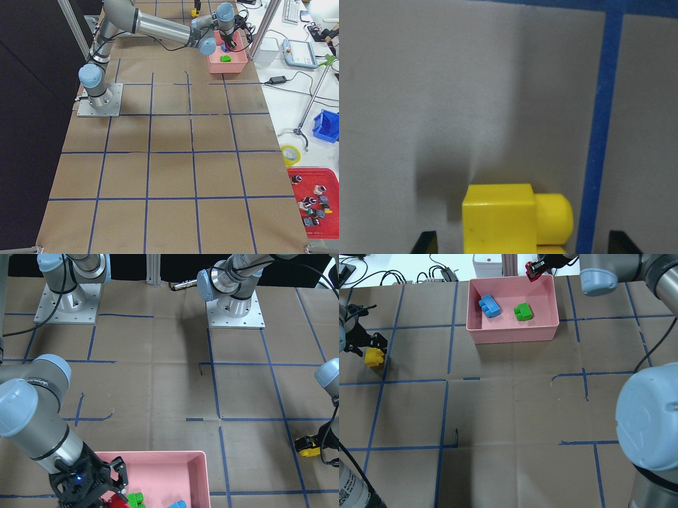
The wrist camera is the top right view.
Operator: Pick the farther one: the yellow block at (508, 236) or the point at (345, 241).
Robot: the point at (345, 241)
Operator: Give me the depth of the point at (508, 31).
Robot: roughly 15.8 centimetres
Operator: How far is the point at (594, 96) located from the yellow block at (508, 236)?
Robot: roughly 9.1 centimetres
